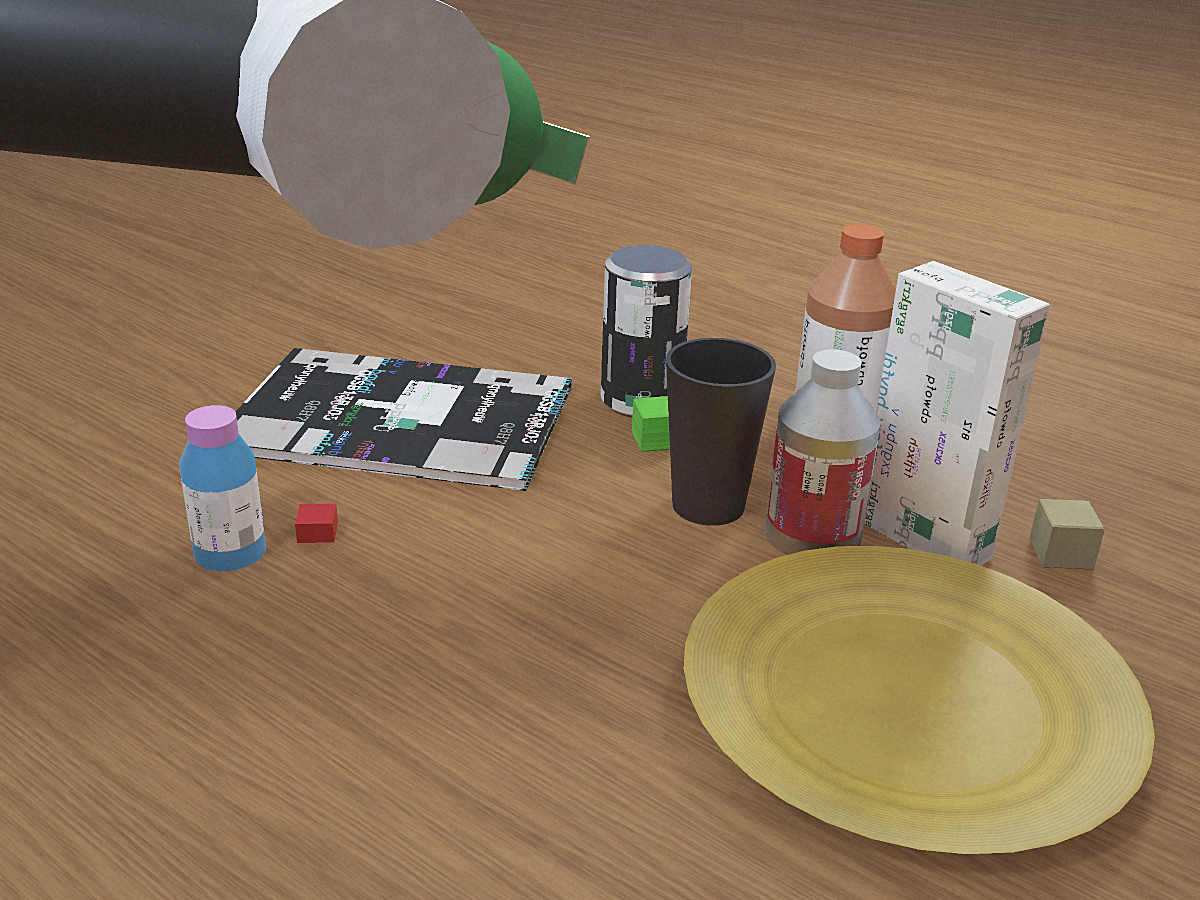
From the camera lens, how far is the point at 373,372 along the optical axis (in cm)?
101.6

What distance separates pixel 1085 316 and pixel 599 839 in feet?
2.621

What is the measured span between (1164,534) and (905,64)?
1.392 meters

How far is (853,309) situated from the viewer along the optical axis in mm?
901

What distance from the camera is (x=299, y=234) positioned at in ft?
4.288

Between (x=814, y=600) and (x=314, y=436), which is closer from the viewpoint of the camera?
(x=814, y=600)

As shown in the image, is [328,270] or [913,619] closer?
[913,619]

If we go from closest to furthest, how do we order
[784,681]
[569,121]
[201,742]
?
1. [201,742]
2. [784,681]
3. [569,121]

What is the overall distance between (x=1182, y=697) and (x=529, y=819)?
1.254 feet

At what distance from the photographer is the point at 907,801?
62.6 cm

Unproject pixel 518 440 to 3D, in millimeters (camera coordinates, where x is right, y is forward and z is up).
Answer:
(-61, 927, 7)

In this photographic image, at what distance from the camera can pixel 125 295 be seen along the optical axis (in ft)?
3.800

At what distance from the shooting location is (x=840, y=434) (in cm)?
77.4

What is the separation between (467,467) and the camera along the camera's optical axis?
891 mm

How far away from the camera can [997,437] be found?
2.495 ft

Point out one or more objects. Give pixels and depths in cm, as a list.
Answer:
- box [952, 410]: 77.1 cm
- bottle [823, 459]: 78.0 cm

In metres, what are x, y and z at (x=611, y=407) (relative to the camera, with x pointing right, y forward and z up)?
(0.009, 0.985, 0.034)

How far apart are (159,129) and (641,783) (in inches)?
15.87
